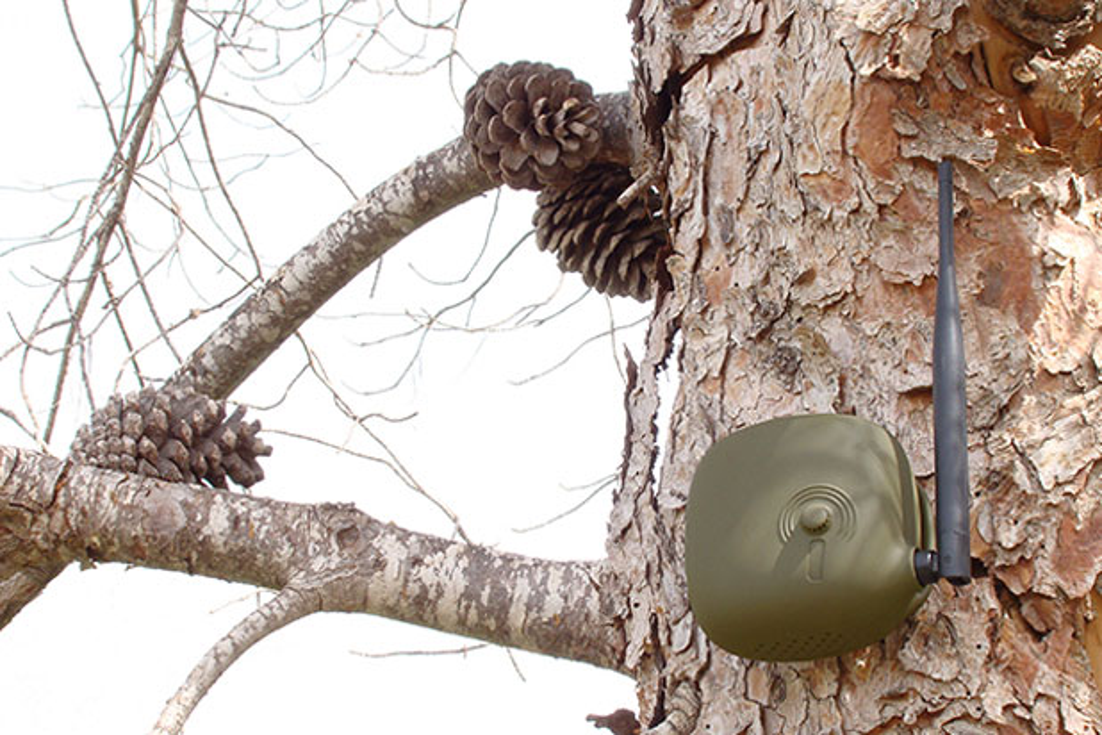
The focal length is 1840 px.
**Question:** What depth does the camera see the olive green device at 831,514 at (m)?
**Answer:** approx. 0.694 m

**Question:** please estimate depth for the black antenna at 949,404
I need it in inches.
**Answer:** approx. 28.0 in

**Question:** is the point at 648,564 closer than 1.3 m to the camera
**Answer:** yes

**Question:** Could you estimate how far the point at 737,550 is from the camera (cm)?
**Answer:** approx. 70.6 cm

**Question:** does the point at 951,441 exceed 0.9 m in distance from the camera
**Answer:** no

